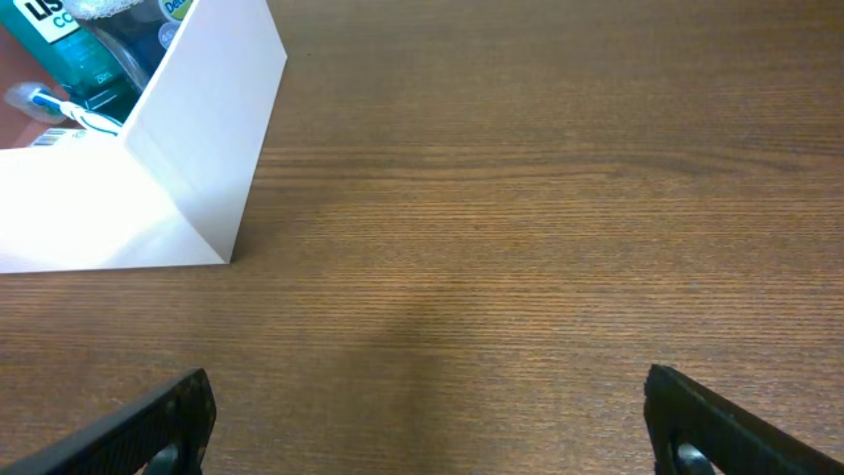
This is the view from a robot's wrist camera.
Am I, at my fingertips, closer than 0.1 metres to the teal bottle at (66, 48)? No.
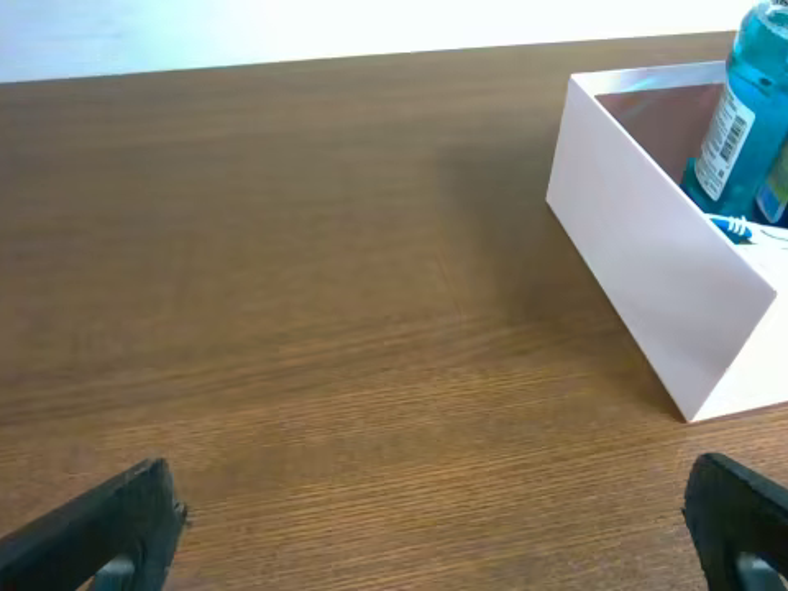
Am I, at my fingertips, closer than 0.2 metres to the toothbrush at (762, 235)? No.
